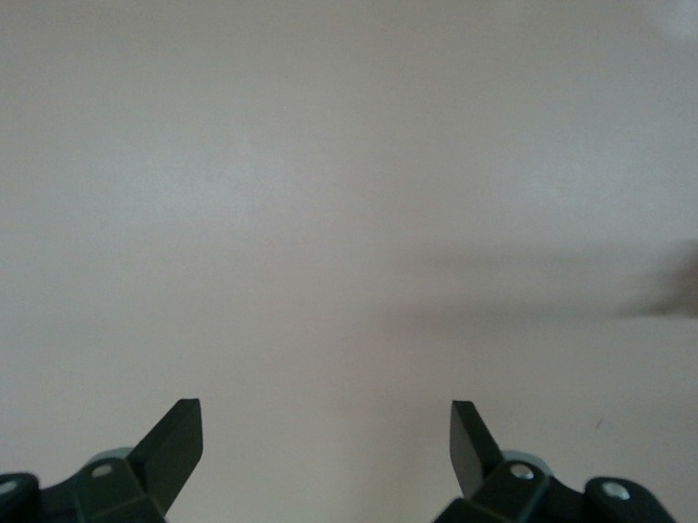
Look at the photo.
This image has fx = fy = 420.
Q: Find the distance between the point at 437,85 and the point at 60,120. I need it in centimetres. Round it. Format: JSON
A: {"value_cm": 54}
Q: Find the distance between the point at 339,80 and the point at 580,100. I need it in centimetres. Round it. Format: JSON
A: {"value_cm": 34}
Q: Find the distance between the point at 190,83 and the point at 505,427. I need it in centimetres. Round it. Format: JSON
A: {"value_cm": 70}
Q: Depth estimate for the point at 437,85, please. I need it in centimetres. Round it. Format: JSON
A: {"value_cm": 59}
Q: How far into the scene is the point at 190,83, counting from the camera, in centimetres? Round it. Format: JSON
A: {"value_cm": 60}
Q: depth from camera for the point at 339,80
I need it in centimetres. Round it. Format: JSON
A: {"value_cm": 59}
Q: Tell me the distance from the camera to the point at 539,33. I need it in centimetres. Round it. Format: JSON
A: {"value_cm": 59}
